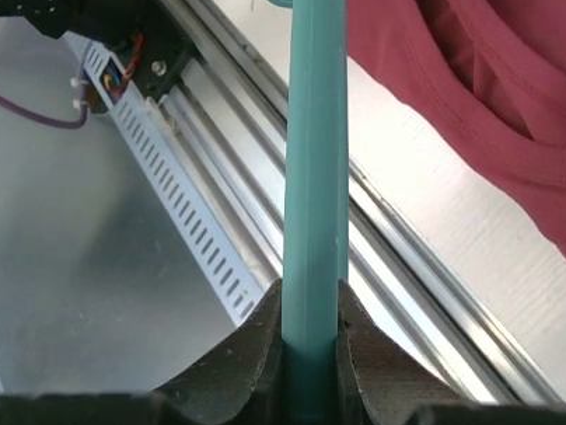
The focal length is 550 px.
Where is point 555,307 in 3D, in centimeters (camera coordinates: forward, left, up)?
(27.4, -14.2, -5.0)

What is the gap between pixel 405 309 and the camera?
0.33 metres

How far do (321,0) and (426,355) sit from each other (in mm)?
255

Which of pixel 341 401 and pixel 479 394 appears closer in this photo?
pixel 341 401

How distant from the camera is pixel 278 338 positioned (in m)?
0.10

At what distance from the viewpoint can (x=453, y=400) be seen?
0.07 meters

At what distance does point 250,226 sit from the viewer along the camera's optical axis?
1.387 ft

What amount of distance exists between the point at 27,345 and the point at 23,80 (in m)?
0.32

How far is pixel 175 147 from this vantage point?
1.604 ft

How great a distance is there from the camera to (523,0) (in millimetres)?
284

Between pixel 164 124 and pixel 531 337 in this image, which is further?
pixel 164 124

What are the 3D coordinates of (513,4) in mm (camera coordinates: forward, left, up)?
(287, -125, 113)

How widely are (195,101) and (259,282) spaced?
17.8cm

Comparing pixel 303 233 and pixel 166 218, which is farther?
pixel 166 218

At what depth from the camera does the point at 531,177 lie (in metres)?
0.27

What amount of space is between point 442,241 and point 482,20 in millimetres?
126

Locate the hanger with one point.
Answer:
(315, 84)

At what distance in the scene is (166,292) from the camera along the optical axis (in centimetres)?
48.1
